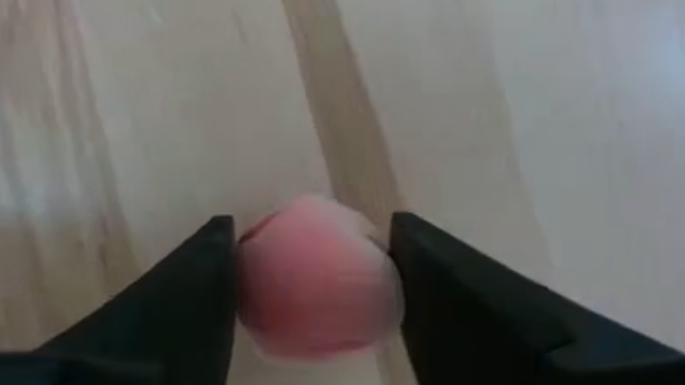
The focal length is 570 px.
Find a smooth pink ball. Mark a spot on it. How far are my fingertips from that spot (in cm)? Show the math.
Where the fingertips would meet: pixel (311, 240), depth: about 11.0 cm
Smooth pink ball: pixel (315, 280), depth: about 9.5 cm
Ahead = object depth - fingertip depth = 9.5 - 11.0 = -1.5 cm
Right of the fingertips: about -0.1 cm
Down from the fingertips: about 0.4 cm
Distance = sqrt(ahead^2 + right^2 + down^2) = sqrt((-1.5)^2 + (-0.1)^2 + 0.4^2) = 1.6 cm
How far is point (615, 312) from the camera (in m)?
0.127
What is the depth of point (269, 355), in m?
0.102
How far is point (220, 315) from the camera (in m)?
0.084
